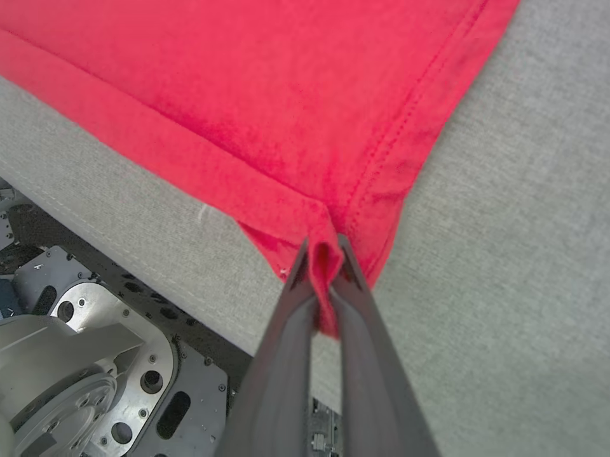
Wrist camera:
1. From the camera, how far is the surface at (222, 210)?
The depth is 0.139 metres.
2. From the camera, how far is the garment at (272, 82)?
The depth is 0.130 metres.
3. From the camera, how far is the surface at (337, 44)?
The depth is 0.122 metres.
